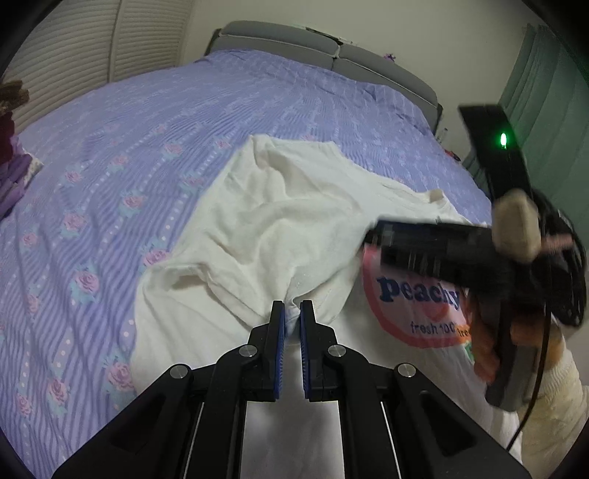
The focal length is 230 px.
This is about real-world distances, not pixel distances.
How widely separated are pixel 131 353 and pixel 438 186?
0.55 metres

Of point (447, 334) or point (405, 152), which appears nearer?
point (447, 334)

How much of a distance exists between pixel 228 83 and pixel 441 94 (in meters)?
1.93

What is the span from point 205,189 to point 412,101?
1783 mm

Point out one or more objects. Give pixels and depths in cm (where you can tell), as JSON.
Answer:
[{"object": "grey padded headboard", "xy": [295, 41]}, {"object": "lilac bedspread", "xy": [147, 155], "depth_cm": 20.3}, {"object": "green curtain", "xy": [541, 92]}, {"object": "white T-shirt", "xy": [280, 228], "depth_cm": 17.1}]

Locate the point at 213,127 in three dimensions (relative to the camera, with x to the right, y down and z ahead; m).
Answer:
(-0.113, -0.177, 0.276)

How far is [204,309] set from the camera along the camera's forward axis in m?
0.13

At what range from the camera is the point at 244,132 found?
0.931 feet

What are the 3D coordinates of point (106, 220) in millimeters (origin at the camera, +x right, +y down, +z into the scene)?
(-159, -26, 145)

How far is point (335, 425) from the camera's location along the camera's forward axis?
0.348ft

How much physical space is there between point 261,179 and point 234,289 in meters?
0.11

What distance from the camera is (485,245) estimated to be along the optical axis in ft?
0.26

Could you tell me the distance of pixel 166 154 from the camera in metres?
0.21

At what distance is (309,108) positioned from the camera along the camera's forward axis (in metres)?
0.47

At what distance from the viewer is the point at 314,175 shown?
8.59 inches

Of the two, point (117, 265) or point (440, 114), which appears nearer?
point (117, 265)

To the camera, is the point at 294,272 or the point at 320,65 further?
the point at 320,65

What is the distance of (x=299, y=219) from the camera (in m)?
0.18
